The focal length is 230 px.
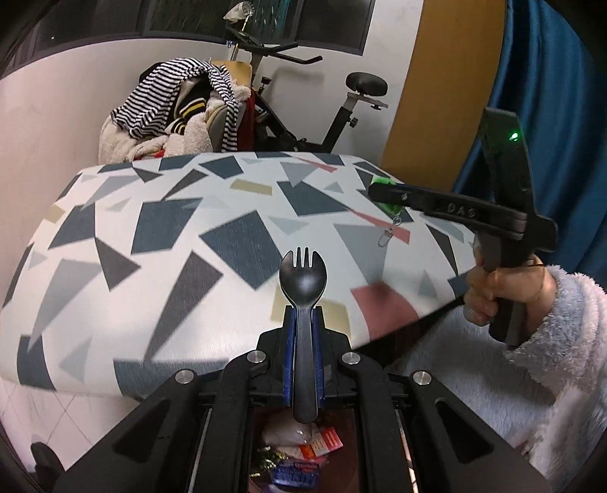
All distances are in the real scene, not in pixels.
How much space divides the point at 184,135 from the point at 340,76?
98.3 cm

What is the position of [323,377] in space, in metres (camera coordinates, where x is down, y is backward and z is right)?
(0.043, -0.071, 0.007)

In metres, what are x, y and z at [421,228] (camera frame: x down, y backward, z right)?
(-0.050, -0.442, 0.251)

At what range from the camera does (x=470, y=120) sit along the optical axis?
0.538 m

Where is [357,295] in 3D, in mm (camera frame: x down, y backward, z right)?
(53, -278, 69)

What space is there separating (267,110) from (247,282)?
1.156 meters

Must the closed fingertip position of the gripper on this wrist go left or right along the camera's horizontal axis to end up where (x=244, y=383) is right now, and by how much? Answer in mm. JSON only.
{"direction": "left", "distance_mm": 18}

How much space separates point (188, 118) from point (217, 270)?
0.703m

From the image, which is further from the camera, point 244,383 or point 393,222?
point 393,222

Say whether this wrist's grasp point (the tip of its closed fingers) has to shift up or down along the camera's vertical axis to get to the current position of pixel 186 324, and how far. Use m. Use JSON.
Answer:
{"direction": "down", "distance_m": 0.038}

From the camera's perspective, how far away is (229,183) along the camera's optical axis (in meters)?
0.447

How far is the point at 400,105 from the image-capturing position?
62.3 centimetres

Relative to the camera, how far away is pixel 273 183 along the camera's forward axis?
476 millimetres

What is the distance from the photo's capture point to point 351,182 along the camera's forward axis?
550 mm

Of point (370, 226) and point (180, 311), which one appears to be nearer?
point (180, 311)

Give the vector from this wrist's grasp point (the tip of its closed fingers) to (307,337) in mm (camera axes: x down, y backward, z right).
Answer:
(5, 28, 3)

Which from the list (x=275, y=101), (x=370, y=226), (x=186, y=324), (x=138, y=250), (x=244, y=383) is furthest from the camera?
(x=275, y=101)

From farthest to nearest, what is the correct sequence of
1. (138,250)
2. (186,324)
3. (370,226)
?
(370,226), (138,250), (186,324)

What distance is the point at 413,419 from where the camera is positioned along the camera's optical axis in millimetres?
54

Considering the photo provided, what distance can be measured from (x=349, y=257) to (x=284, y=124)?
4.378 ft

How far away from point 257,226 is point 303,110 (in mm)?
1249

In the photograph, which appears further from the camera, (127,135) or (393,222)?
(127,135)

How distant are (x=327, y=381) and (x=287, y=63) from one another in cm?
161.3

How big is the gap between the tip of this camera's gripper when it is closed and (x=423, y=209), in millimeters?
117

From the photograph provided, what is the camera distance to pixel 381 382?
2.54 inches

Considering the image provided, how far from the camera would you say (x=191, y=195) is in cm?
38.8

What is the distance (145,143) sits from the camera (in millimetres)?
670
